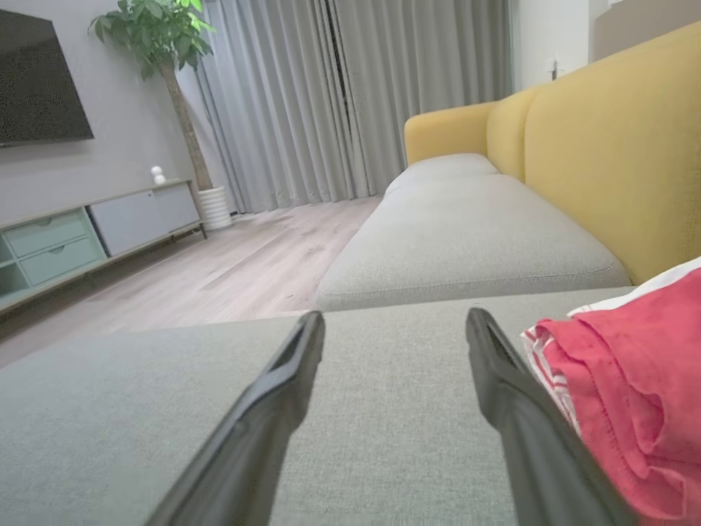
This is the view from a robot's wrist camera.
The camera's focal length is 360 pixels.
measured depth of the garment at (696, 387): 0.14m
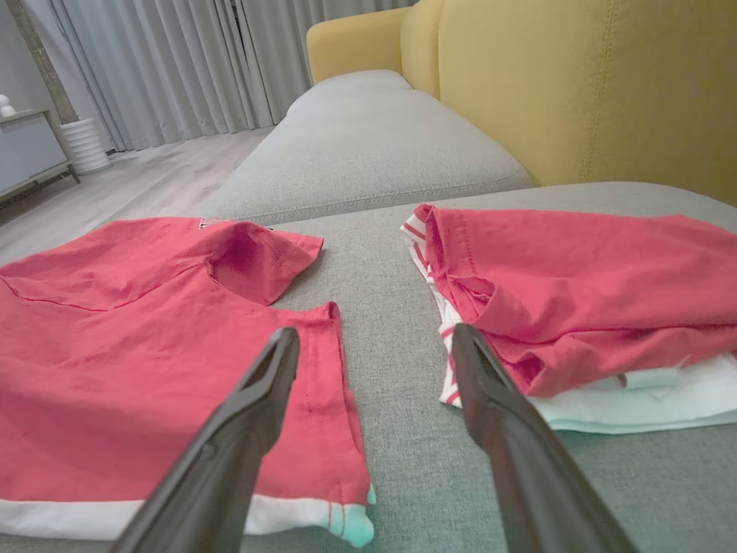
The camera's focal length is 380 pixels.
measured depth of the yellow backrest at (606, 85): 0.48m
